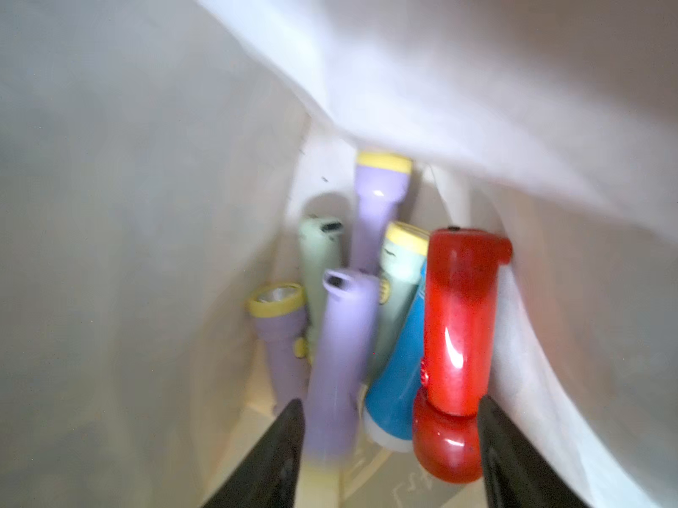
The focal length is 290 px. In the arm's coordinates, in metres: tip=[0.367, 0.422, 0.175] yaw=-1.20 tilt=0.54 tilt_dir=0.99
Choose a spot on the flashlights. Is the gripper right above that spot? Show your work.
Flashlights: at (457, 329)
Spot straight below the gripper: (424, 342)
Offset right in the picture ≈ 0.020 m
Offset up in the picture ≈ 0.017 m
Picture right, in the arm's axes = (cos(yaw), sin(yaw)) = (cos(-1.20), sin(-1.20)) = (0.362, -0.932)
Picture up, in the arm's axes = (-sin(yaw), cos(yaw)) = (0.932, 0.362)
Move = offset right × picture right + offset up × picture up = 0.020 × (0.362, -0.932) + 0.017 × (0.932, 0.362) = (0.023, -0.012) m
New position = tip + move = (0.367, 0.422) + (0.023, -0.012) = (0.390, 0.410) m
Length of the move = √(0.023² + (-0.012)²) = 0.026 m
Lined up (within 0.02 m)? 0.026 ≥ 0.02, so no
